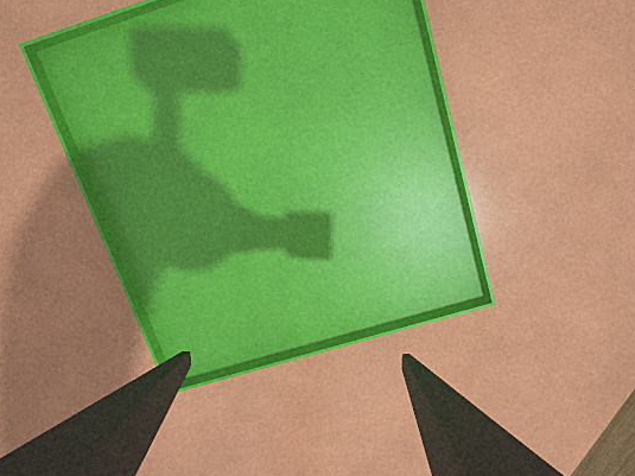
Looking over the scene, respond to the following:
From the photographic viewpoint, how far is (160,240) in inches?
9.66

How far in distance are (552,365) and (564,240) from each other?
0.304 feet

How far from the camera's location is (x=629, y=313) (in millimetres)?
248

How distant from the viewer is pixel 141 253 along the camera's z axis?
248mm

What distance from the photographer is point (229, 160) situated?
0.23 metres

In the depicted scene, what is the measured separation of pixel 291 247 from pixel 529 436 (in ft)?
0.76

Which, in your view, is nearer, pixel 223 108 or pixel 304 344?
pixel 223 108

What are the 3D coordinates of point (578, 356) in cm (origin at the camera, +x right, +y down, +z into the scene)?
(18.8, 8.5, 25.6)

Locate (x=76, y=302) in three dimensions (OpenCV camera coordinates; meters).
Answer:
(-0.171, 0.045, 0.261)

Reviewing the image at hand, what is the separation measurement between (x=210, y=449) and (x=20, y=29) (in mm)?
315

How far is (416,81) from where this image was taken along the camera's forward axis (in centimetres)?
21.6

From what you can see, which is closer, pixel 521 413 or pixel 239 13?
pixel 239 13

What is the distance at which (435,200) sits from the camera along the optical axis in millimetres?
232

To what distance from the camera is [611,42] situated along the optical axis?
8.23 inches

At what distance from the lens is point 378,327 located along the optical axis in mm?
254

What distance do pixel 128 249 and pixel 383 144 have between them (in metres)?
0.18
